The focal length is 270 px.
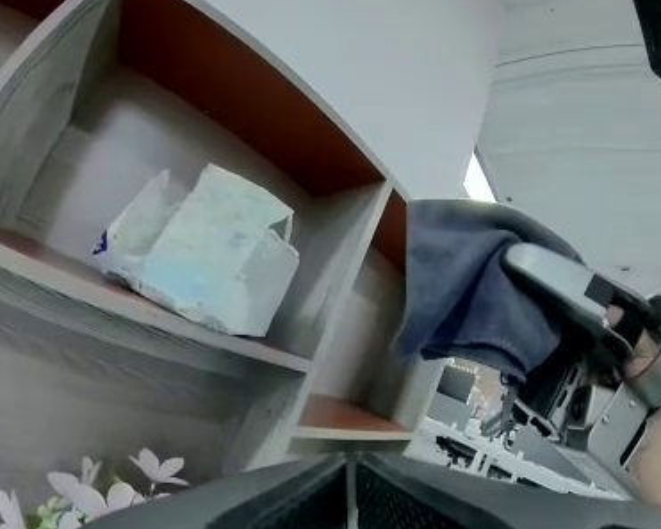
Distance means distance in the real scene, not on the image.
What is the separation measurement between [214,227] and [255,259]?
4.3 cm

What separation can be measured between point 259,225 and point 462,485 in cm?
17.6

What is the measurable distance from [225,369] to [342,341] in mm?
198

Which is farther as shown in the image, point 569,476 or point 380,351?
point 569,476

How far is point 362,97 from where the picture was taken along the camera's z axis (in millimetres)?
435

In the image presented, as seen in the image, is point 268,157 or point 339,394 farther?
point 339,394

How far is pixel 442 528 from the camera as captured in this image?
0.04m

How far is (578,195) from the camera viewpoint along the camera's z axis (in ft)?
5.67

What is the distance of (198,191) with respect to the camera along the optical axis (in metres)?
0.20

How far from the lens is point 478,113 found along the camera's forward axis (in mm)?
720

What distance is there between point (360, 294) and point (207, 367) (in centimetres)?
26.4

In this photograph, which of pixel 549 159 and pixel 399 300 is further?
pixel 549 159

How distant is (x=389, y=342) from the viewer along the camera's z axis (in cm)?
48.7

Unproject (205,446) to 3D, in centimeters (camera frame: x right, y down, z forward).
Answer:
(-16.8, 22.8, 28.2)

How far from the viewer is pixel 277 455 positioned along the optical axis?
21.0 cm

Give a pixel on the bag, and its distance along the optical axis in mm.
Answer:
(198, 244), 182 mm

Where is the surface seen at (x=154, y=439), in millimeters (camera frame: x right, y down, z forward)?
(-216, 195, 245)

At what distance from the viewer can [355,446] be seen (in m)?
0.41
